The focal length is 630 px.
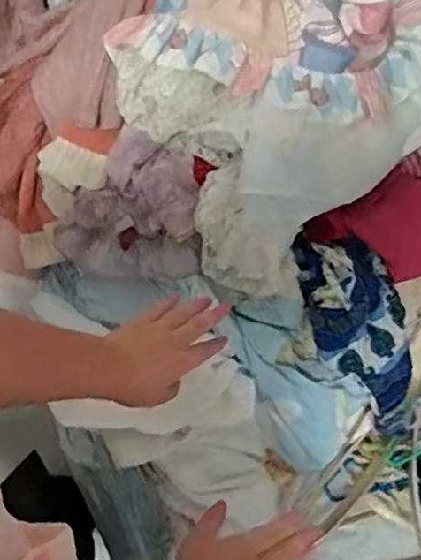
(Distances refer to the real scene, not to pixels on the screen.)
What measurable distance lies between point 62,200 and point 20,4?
26.6 cm

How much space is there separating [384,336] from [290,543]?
28.0 cm

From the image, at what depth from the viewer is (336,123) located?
2.315ft

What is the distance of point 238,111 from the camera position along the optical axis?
0.688m

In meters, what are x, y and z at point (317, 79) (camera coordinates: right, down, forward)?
(0.120, -0.225, 0.694)

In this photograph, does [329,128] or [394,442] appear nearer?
[329,128]

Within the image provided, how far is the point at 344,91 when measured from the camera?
0.700 meters

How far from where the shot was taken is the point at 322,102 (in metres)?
0.700

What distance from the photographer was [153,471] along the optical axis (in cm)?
74.6

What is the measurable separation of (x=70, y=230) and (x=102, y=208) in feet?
0.169

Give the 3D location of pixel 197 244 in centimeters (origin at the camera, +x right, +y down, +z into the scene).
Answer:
(-1.6, -4.4, 76.1)

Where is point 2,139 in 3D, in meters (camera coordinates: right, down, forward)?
(-0.271, -0.184, 0.795)

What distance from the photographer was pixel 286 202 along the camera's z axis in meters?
0.701

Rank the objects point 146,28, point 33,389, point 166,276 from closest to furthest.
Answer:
1. point 33,389
2. point 146,28
3. point 166,276

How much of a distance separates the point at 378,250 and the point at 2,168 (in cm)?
48.8

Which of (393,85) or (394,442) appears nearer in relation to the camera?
(393,85)

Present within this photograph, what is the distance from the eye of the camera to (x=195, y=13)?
70.0cm

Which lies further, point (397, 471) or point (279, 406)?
point (397, 471)

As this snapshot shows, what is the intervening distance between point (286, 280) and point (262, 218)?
7.7 centimetres

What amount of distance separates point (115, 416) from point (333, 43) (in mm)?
482

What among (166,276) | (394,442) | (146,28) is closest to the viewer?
(146,28)

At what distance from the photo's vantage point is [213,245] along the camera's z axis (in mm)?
734

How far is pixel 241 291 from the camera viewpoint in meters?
0.744
